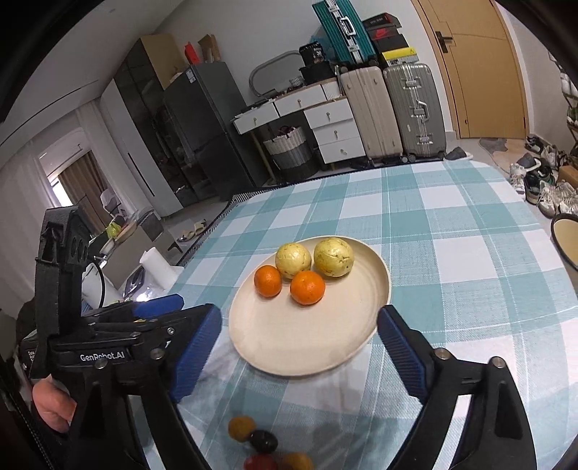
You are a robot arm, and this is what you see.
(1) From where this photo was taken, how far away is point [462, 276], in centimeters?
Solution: 20.3
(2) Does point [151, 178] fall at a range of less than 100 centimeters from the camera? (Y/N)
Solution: N
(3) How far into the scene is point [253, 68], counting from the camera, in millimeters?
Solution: 1638
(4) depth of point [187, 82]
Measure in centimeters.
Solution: 139.7
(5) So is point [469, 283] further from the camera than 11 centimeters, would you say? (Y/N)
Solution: Y
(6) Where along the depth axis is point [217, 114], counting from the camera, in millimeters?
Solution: 1627
